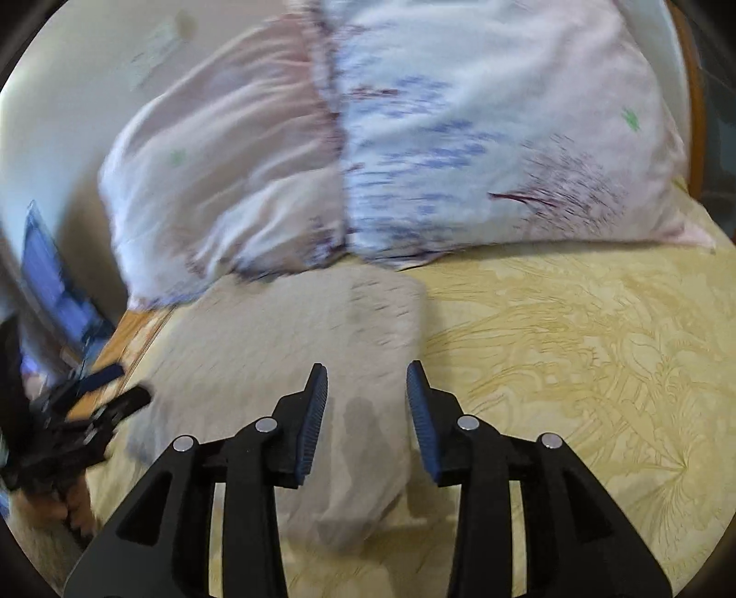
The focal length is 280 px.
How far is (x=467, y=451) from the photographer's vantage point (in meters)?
0.070

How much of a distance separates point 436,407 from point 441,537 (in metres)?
0.083

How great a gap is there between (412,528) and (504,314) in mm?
153

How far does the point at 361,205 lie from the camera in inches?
10.87

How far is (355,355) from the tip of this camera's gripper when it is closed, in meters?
0.021

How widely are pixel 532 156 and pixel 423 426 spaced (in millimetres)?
226

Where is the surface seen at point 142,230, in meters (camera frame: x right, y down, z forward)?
(-0.343, -0.106, 0.321)

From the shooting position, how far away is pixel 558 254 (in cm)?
21.9

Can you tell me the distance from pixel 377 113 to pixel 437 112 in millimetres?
60

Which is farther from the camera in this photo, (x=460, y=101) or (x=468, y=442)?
(x=460, y=101)

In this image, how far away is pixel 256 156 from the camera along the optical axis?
11.24 inches

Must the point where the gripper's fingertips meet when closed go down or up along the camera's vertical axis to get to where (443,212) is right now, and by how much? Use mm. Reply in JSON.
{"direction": "up", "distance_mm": 115}

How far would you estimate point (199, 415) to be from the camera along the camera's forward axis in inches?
5.83

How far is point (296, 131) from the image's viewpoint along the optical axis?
0.275m

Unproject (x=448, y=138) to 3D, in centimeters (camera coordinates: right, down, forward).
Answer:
(6.9, -13.9, 21.0)

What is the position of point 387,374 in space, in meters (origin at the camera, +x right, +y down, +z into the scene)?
(0.010, 0.036, 0.136)

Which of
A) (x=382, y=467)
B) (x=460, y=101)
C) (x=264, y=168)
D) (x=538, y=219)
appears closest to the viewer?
(x=382, y=467)

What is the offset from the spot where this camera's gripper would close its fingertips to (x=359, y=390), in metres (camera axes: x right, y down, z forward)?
(-0.005, 0.006, 0.002)

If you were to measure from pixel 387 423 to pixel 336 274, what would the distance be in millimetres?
121

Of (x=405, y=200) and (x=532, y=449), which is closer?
(x=532, y=449)

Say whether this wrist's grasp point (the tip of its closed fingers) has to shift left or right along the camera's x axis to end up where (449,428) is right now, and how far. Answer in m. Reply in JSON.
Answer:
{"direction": "right", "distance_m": 0.024}

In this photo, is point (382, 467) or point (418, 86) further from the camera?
point (418, 86)

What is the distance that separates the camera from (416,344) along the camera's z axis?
0.152m

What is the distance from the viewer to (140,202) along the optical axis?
296 millimetres

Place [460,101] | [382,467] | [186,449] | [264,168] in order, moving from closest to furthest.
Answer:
[186,449] → [382,467] → [460,101] → [264,168]

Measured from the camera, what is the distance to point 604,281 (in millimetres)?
181

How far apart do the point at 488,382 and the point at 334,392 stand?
9.4 cm
